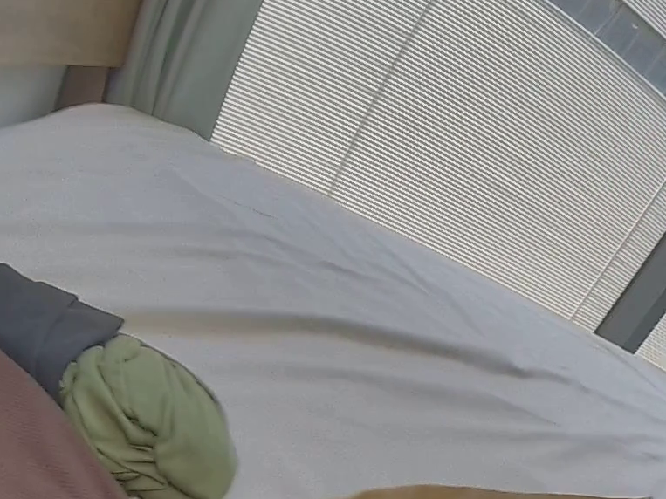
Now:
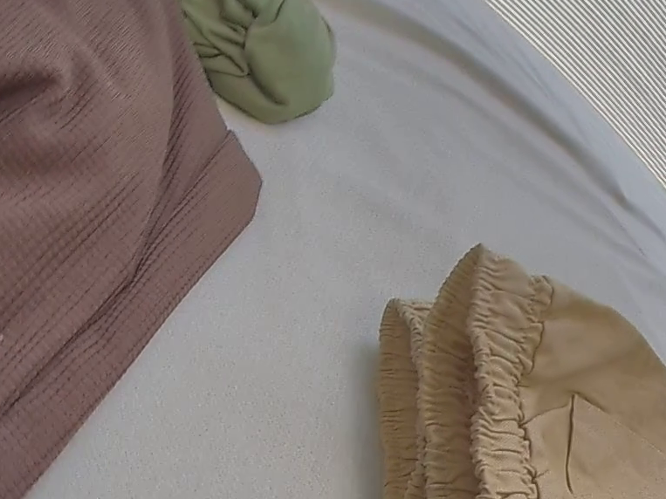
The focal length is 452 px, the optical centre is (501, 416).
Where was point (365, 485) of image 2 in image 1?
out of view
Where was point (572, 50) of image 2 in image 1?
[438, 222]
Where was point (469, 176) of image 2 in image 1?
[371, 465]
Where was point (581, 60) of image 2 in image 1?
[449, 228]
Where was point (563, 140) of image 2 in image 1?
[447, 351]
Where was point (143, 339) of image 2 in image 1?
out of view
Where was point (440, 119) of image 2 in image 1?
[332, 415]
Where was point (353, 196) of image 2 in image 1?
out of view
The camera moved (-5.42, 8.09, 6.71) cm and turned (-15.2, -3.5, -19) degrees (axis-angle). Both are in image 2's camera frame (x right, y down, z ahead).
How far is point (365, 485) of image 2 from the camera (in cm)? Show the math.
Match in image 1: out of view, so can't triangulate
Depth by eye ≈ 15.2 cm
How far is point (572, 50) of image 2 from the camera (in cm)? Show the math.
Match in image 1: (438, 222)
Lens distortion: too large to triangulate
Depth by eye ≈ 94.6 cm
